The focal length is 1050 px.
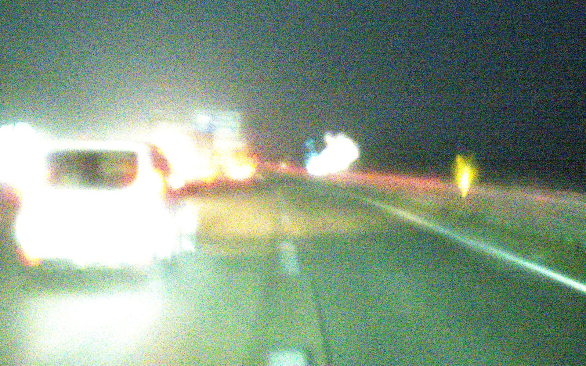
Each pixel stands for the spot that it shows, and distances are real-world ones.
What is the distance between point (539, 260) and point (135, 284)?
287 inches

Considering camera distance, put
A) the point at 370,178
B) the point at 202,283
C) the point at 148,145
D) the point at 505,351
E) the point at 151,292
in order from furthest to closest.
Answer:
the point at 370,178 → the point at 202,283 → the point at 148,145 → the point at 151,292 → the point at 505,351

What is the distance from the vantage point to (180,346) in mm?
8679

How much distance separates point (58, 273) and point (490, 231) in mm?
13289

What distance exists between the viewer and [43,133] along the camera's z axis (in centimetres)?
1135

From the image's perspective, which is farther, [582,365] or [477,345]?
[477,345]

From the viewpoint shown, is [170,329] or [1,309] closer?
[170,329]

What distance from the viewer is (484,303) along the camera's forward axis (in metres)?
11.8

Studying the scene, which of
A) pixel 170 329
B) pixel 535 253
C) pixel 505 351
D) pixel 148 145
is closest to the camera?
pixel 505 351

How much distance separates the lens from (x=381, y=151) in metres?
77.6

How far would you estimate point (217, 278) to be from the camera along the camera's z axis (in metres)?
13.3

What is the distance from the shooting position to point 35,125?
11.3 meters

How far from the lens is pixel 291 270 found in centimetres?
1471

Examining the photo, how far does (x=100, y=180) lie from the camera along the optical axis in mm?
11337

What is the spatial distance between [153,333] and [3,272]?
2641 mm

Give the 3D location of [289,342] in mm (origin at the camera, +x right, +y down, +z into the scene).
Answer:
(-10, 1427, 9214)

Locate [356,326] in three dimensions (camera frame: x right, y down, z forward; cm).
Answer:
(63, 139, 999)

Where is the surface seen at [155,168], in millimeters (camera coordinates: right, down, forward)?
(-1557, -118, 12003)

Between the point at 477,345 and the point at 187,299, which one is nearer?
the point at 477,345

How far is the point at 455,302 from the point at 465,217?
15.2 metres

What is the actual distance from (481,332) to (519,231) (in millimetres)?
12035

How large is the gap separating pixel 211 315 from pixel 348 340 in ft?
5.44

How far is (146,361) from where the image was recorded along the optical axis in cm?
799
